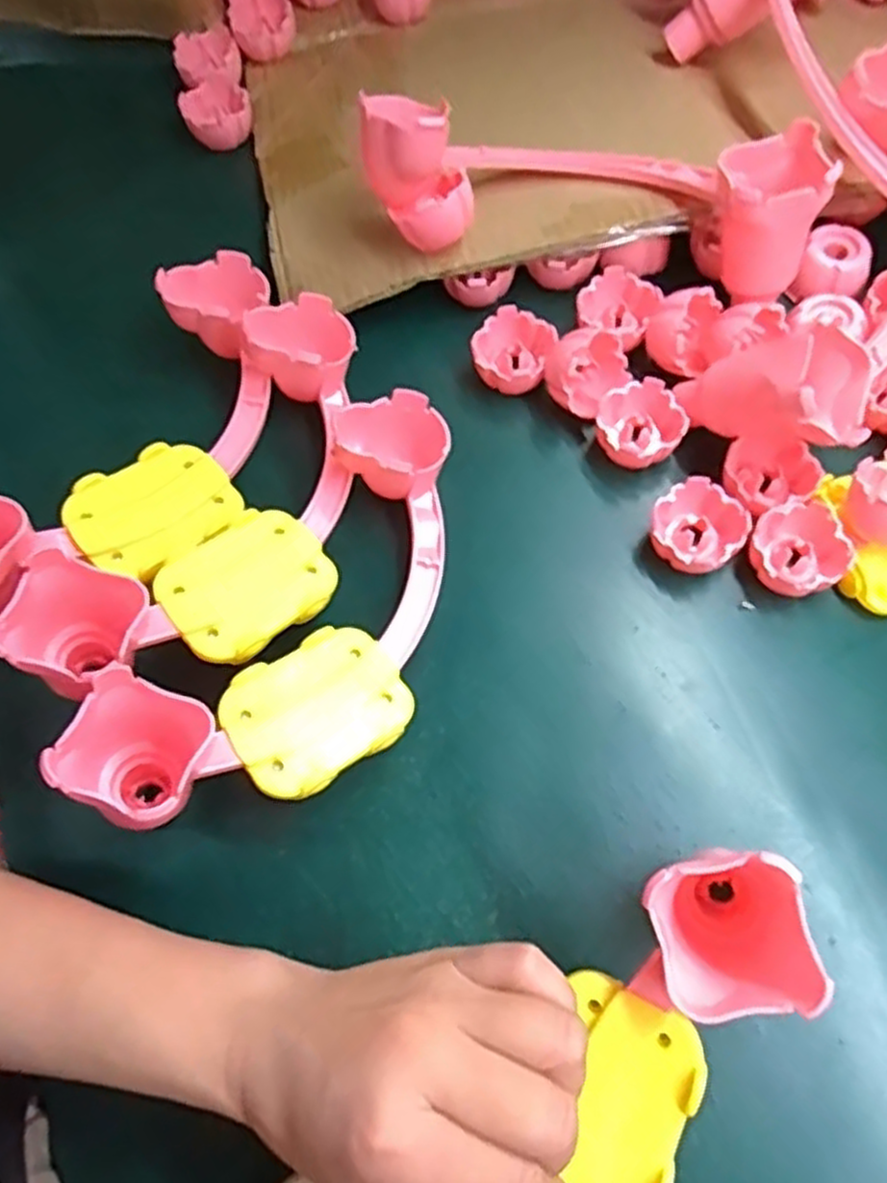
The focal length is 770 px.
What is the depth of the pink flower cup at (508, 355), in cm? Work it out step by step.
Endpoints: (527, 310), (495, 391)
Physical span ≈ 5.4 cm
Span in the image = √((527 - 495)² + (391 - 310)²) = 87 px
Depth = focal length · physical span / span in the image = 770 · 5.4 / 87 = 47.8 cm
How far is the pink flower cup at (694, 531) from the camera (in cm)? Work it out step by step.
Endpoints: (659, 497), (732, 558)
Physical span ≈ 5.2 cm
Span in the image = √((732 - 659)² + (558 - 497)²) = 95 px
Depth = focal length · physical span / span in the image = 770 · 5.2 / 95 = 42.1 cm
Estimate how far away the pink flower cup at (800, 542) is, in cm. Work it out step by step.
Endpoints: (748, 549), (853, 549)
Physical span ≈ 5.7 cm
Span in the image = 853 - 748 = 105 px
Depth = focal length · physical span / span in the image = 770 · 5.7 / 105 = 41.8 cm
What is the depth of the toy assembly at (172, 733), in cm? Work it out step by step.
Endpoints: (448, 427), (109, 820)
Physical span ≈ 25.7 cm
Span in the image = √((448 - 109)² + (820 - 427)²) = 519 px
Depth = focal length · physical span / span in the image = 770 · 25.7 / 519 = 38.1 cm
